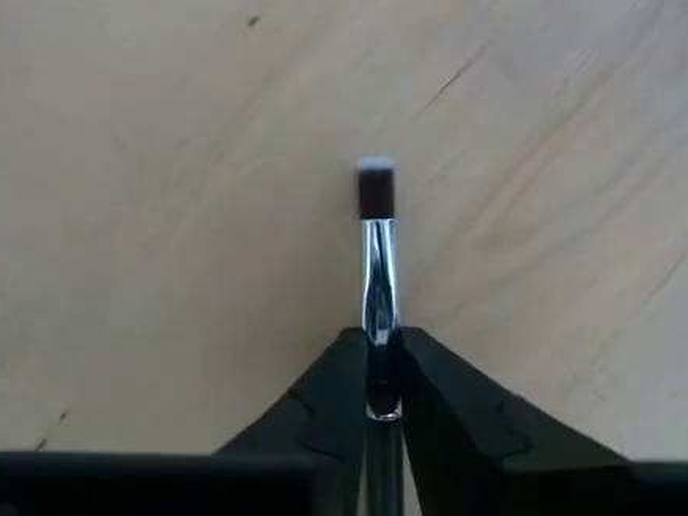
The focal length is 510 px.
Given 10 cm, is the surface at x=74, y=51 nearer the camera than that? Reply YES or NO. YES
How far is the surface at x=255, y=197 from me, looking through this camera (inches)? 3.4 in
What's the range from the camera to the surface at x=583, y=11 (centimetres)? 9.2 cm
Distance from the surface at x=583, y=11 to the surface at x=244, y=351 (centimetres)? 8.5 cm
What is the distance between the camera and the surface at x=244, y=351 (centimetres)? 8.8 cm
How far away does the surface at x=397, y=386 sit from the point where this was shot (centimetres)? 9.2 cm
